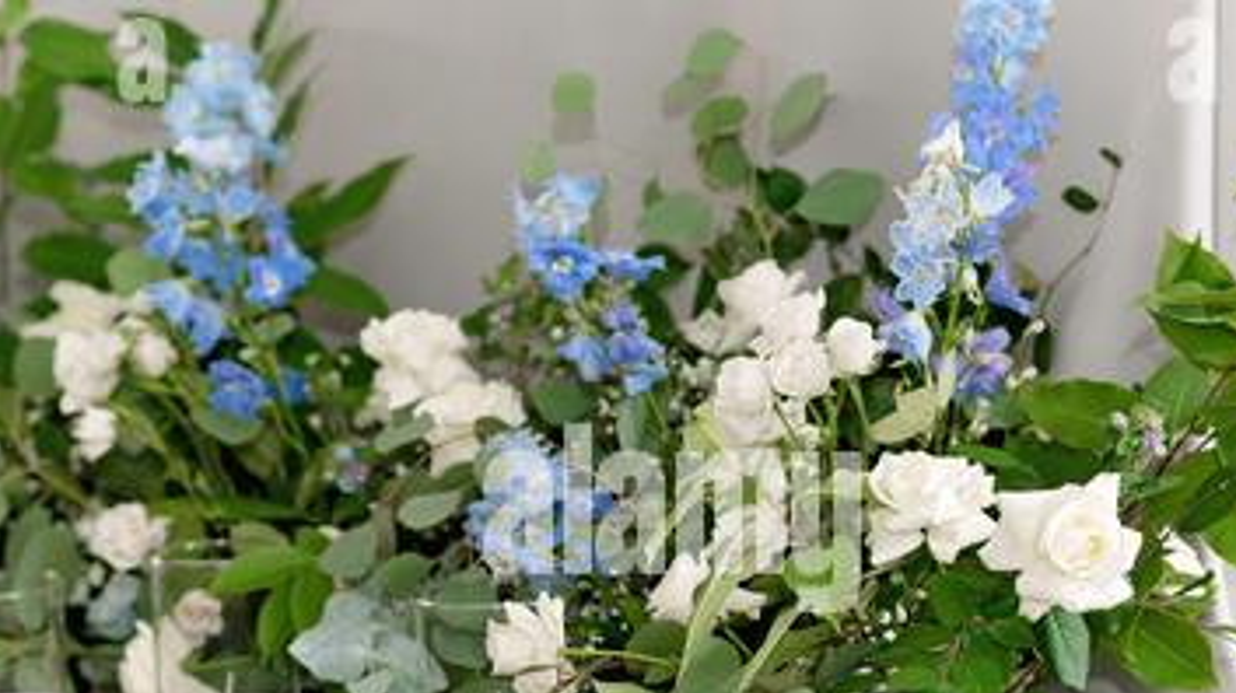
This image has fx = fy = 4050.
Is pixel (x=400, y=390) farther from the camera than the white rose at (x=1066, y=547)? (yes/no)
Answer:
Yes.
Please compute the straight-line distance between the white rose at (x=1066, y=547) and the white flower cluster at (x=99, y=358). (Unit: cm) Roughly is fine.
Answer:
Approximately 80 cm.
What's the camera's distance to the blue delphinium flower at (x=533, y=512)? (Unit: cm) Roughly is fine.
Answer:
Approximately 232 cm.
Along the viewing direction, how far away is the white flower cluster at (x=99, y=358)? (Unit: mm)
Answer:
Approximately 2613 mm.
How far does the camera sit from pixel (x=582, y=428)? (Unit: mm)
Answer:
Approximately 2394 mm.
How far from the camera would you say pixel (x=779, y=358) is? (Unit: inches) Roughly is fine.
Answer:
Approximately 86 in.
